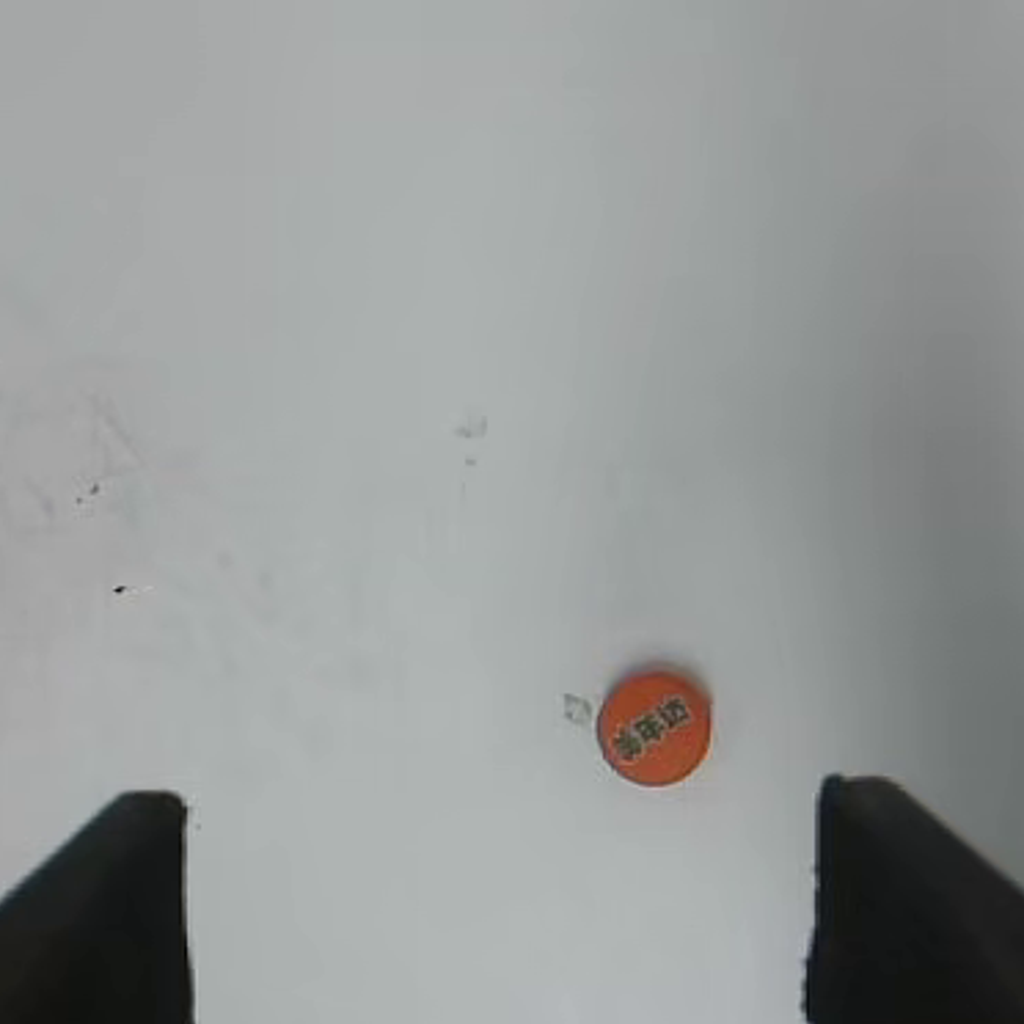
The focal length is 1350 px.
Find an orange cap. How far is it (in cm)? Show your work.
Position in the image: (653, 728)
Opposite edges: (653, 670), (653, 785)
Span in the image = 785 - 670 = 115 px
True span ≈ 2.9 cm
Depth = focal length × true span / span in the image = 1350 × 2.9 / 115 = 34.0 cm
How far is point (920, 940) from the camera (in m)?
0.093
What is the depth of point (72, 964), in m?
0.091
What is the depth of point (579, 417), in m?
0.362
